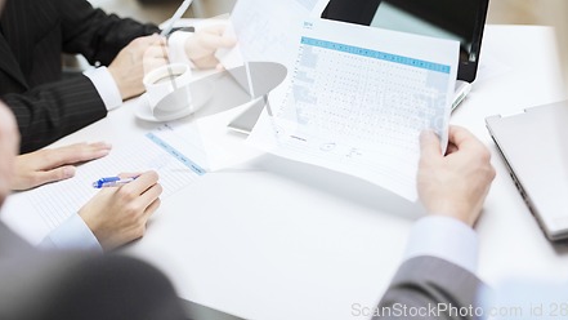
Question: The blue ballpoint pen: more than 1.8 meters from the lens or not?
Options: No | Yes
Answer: No

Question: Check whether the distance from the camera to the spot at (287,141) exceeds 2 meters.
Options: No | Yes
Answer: No

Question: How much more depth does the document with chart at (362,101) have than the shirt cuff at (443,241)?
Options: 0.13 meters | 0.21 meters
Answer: 0.21 meters

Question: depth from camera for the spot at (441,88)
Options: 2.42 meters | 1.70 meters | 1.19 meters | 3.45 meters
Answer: 1.19 meters

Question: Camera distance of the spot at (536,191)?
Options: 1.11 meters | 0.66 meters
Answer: 1.11 meters

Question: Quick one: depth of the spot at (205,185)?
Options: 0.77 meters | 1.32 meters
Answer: 1.32 meters

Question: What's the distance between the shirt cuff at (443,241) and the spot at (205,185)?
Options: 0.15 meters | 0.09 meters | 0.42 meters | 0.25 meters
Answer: 0.42 meters

